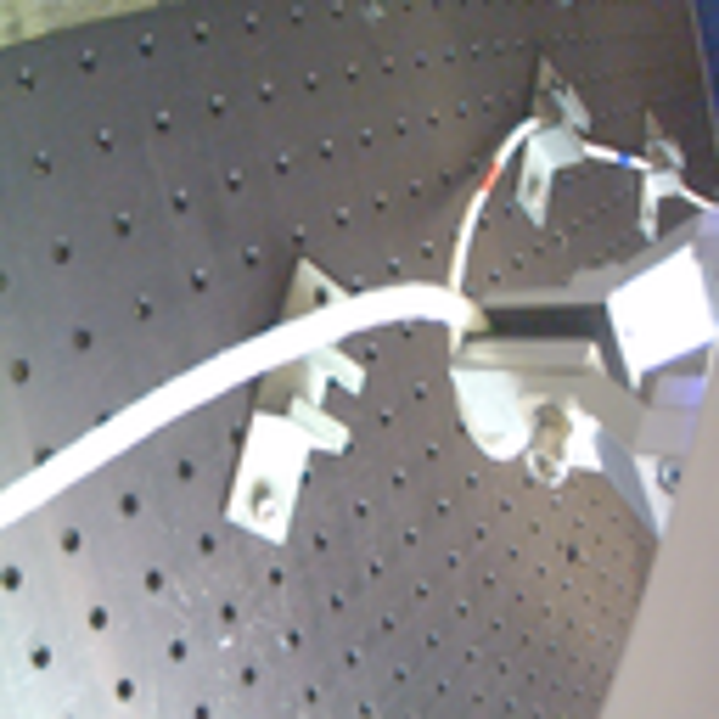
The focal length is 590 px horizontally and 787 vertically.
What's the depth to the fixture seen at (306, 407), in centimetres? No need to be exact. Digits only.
22
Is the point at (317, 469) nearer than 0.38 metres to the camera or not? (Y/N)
Y
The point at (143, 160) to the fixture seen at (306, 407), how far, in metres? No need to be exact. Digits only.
0.09
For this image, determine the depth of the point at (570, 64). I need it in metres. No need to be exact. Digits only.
0.39
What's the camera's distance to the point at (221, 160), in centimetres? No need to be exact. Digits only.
23
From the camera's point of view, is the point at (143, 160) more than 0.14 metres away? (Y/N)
Y
